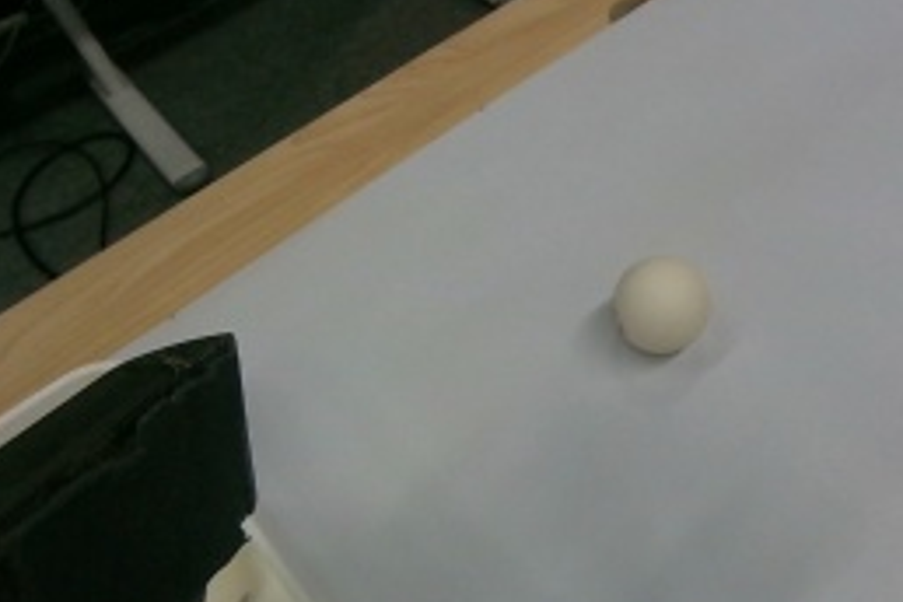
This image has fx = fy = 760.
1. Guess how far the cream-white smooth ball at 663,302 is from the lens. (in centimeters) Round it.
30 cm.
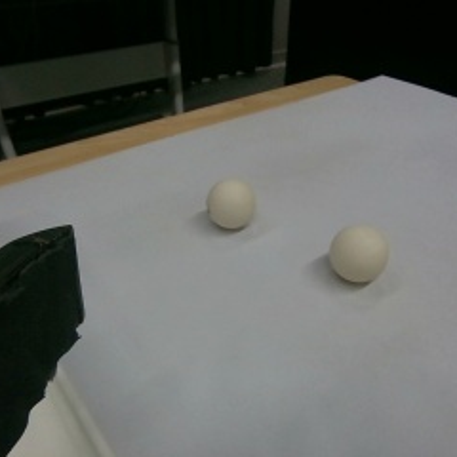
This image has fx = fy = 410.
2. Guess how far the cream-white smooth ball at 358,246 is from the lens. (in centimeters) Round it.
27 cm.
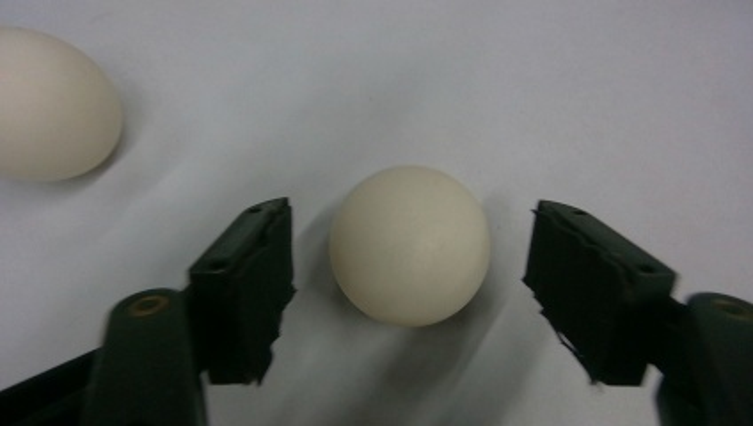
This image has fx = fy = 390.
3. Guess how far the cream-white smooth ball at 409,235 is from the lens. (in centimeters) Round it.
8 cm.
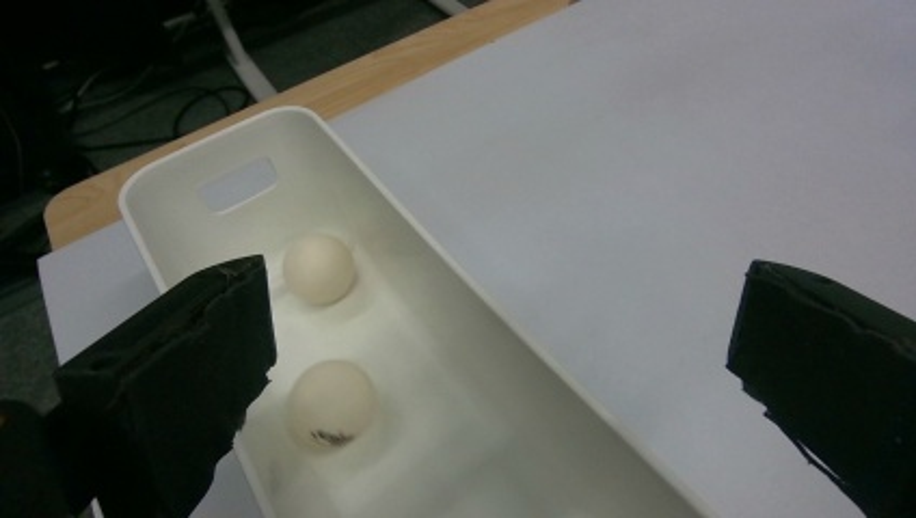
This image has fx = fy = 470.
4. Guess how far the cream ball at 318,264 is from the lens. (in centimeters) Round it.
26 cm.
